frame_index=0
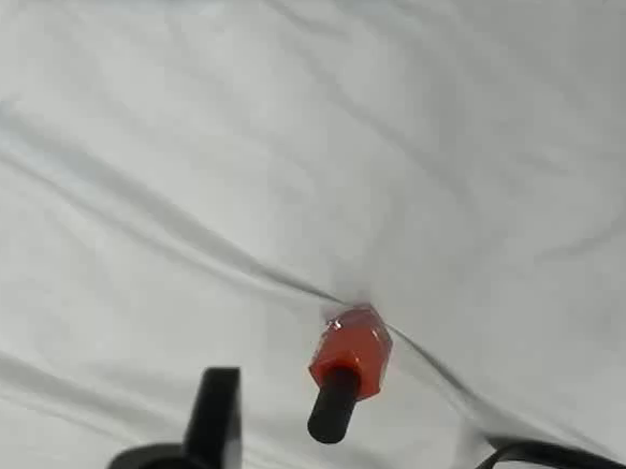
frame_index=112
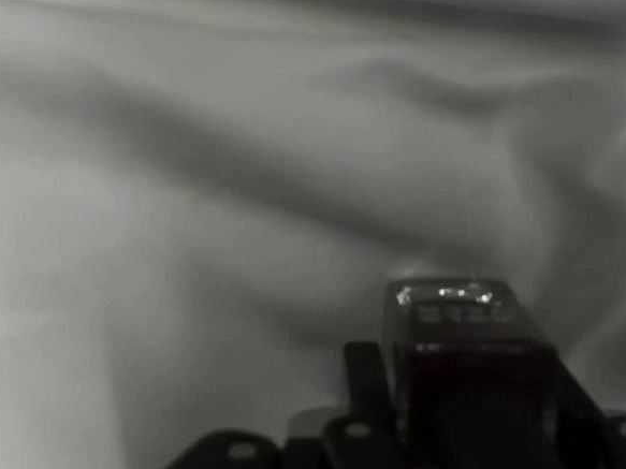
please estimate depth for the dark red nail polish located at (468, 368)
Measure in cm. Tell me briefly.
Depth: 13.4 cm.
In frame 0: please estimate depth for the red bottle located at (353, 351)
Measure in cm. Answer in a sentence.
Its depth is about 36.8 cm.
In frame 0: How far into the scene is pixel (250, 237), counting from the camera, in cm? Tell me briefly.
39.7 cm.
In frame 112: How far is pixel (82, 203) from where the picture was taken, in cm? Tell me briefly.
Depth: 16.9 cm.
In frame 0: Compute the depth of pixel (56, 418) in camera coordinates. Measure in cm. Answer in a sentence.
It's about 46.1 cm away.
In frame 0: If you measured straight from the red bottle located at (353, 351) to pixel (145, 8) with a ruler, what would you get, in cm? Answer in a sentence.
It's about 18.5 cm.
